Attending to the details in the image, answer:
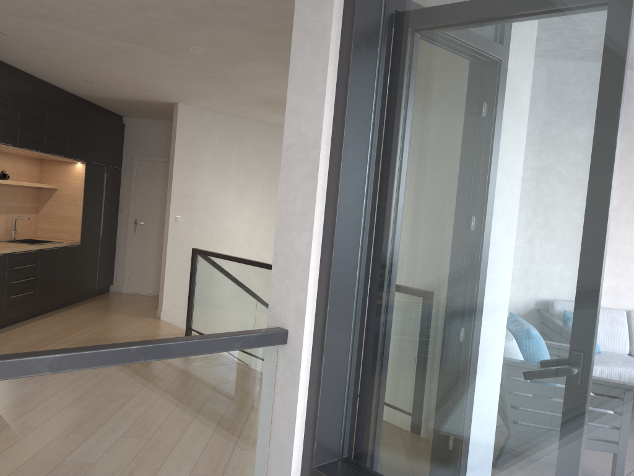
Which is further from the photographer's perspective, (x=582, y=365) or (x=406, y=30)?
(x=406, y=30)

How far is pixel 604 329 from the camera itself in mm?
1313

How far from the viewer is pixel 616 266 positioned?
130 centimetres

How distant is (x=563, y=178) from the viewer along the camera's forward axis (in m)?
1.40

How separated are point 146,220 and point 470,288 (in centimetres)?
753

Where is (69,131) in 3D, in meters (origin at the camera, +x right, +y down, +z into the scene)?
(-3.02, -1.30, 6.71)

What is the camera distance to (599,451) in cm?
131

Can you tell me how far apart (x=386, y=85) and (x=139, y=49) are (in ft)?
10.8

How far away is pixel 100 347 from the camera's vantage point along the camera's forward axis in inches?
57.9

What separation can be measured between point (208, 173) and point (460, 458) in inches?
238

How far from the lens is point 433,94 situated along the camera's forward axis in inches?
66.7

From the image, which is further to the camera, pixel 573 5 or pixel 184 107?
pixel 184 107

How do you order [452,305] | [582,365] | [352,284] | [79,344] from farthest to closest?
[79,344] → [352,284] → [452,305] → [582,365]

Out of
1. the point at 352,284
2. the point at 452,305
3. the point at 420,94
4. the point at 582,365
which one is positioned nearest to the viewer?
the point at 582,365

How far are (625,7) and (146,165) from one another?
7.88m

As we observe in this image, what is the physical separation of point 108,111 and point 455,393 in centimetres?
747

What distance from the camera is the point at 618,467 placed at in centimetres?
128

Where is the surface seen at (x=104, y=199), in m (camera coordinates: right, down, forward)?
(-3.06, -0.56, 7.91)

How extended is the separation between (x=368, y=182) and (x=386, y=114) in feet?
0.77

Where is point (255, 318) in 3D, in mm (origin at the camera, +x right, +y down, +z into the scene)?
(-584, 760, 5202)

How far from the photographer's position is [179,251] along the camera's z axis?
274 inches

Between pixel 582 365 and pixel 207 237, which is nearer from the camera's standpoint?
pixel 582 365

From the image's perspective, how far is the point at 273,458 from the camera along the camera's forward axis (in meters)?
1.93
